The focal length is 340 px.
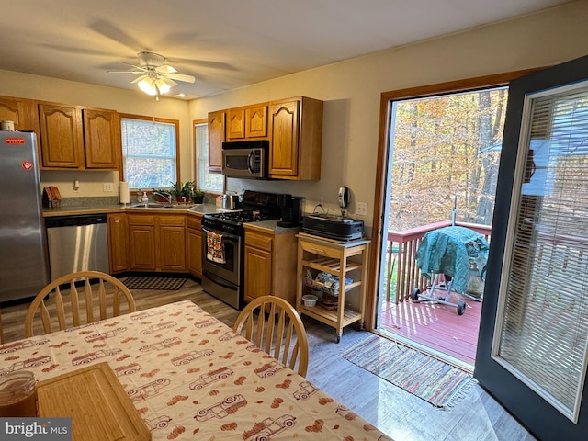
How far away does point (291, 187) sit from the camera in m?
3.84

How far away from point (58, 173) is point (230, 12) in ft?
11.0

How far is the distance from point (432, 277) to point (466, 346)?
1177 millimetres

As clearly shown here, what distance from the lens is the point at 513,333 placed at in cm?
222

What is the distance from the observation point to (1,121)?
3.42 meters

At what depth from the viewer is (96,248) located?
162 inches

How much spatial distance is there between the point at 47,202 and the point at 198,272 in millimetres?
2037

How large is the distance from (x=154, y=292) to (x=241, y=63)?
2738mm

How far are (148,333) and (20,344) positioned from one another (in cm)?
45

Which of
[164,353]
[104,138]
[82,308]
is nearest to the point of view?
[164,353]

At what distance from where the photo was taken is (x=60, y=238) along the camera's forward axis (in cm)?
383

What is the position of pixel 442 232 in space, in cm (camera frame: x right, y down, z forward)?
(161, 13, 369)

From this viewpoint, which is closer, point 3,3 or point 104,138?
point 3,3

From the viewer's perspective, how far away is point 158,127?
5152 mm

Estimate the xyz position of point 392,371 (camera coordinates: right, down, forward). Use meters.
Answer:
(0.75, 1.14, 2.57)

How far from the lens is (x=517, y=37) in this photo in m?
2.20

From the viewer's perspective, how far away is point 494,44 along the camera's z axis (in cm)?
230

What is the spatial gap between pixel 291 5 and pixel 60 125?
3285 mm

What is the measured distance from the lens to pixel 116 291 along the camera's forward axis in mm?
1730

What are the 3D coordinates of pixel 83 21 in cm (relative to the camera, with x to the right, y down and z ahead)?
(-152, -143, 245)

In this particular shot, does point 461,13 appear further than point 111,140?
No

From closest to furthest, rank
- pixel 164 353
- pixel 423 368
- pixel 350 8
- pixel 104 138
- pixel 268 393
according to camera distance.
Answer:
pixel 268 393
pixel 164 353
pixel 350 8
pixel 423 368
pixel 104 138

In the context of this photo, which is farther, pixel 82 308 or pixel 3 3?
pixel 82 308
